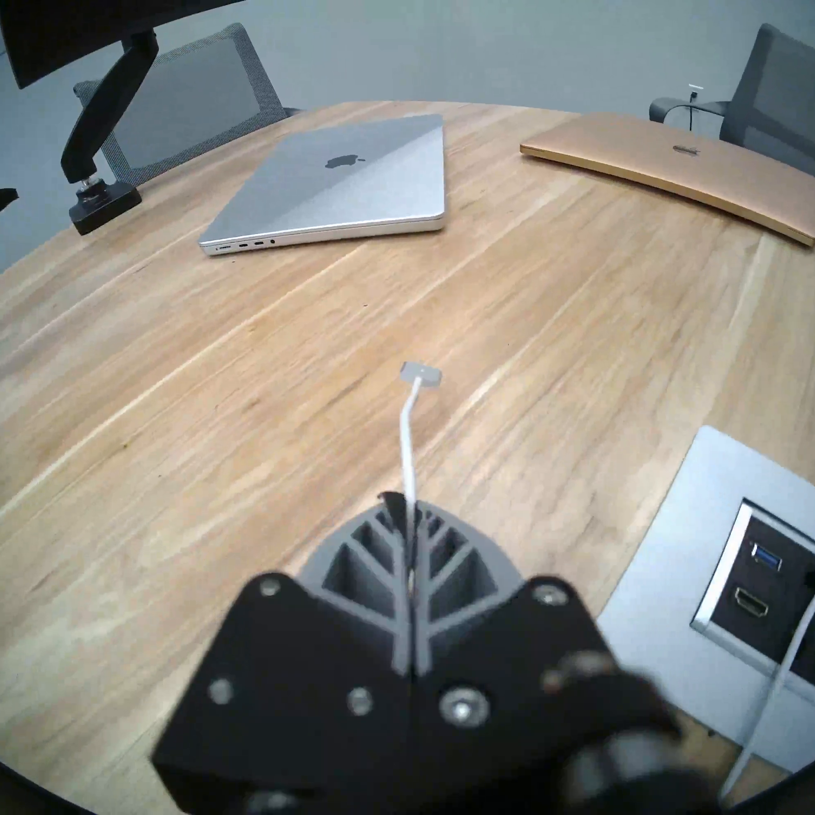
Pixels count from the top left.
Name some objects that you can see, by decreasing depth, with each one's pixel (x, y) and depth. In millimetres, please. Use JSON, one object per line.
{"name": "gray mesh office chair", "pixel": [196, 98], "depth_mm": 844}
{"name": "silver laptop", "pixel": [386, 176], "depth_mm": 372}

